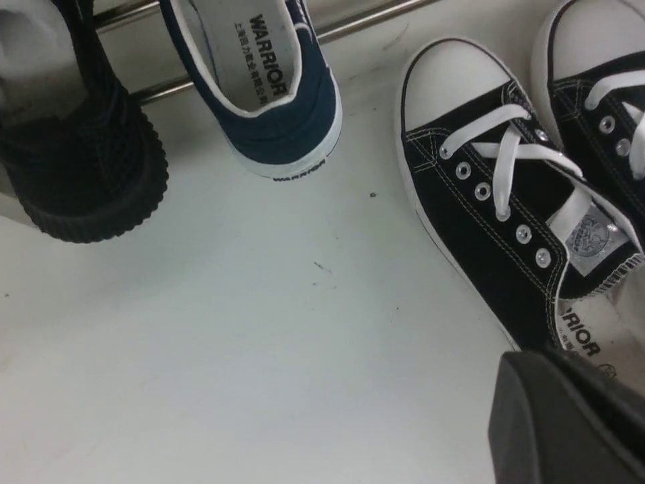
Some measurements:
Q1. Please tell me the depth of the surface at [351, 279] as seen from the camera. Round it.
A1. ~41 centimetres

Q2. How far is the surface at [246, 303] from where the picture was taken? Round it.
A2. ~42 centimetres

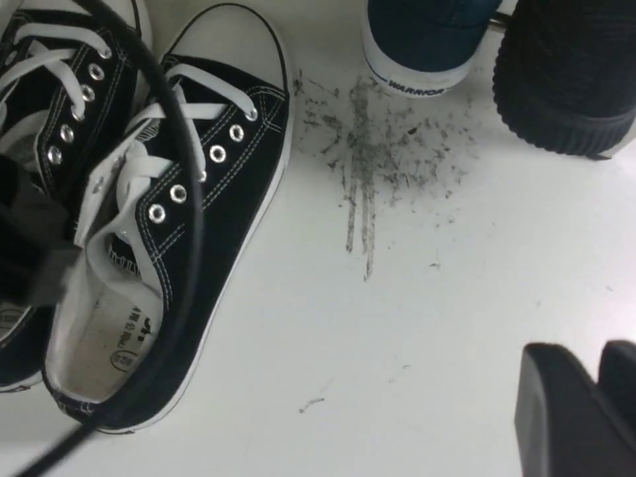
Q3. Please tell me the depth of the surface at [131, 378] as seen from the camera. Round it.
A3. ~29 centimetres

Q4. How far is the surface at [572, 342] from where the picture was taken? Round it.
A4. ~39 centimetres

